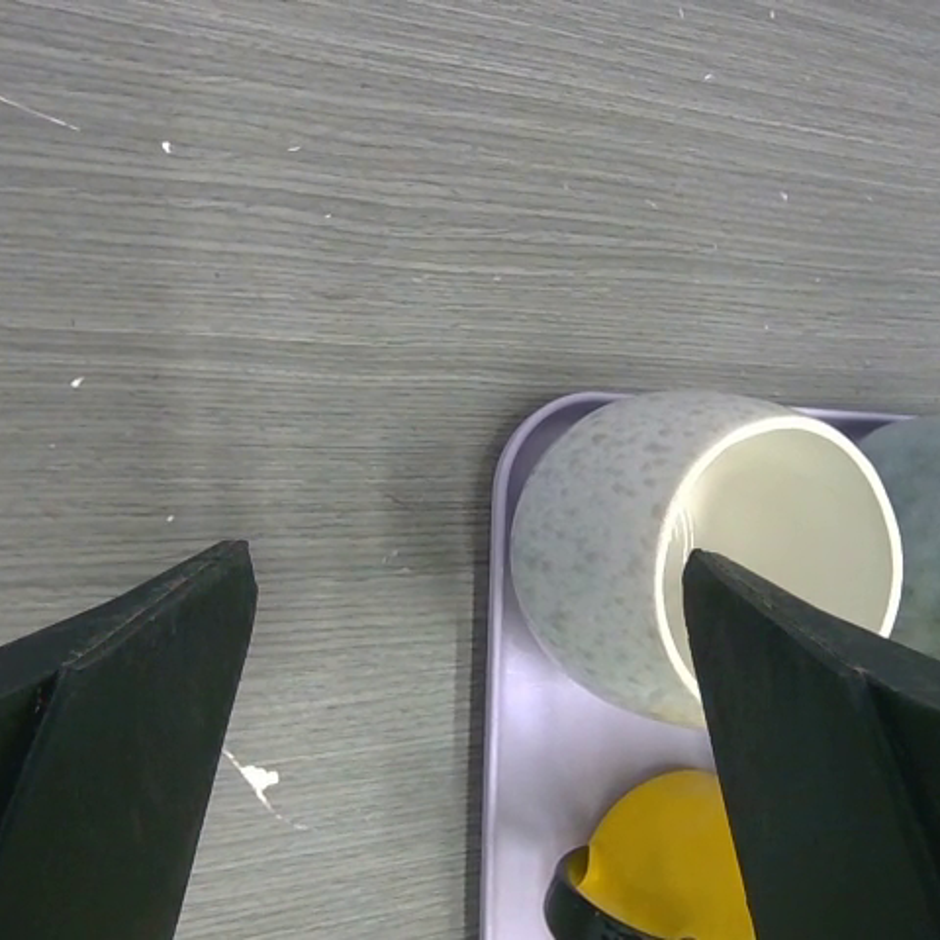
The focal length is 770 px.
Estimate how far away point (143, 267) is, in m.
0.217
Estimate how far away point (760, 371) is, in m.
0.294
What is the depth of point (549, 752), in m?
0.260
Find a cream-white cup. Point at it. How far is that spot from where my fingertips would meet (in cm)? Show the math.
Where the fingertips would meet: at (467, 560), depth: about 14.9 cm
Cream-white cup: at (666, 474), depth: about 18.1 cm
Forward = object depth - fingertip depth = 18.1 - 14.9 = 3.2 cm
Right of the fingertips: about 4.6 cm
Down from the fingertips: about -1.7 cm
Distance = sqrt(forward^2 + right^2 + down^2) = sqrt(3.2^2 + 4.6^2 + (-1.7)^2) = 5.9 cm
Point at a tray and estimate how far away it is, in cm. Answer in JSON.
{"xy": [566, 752], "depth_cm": 26.2}
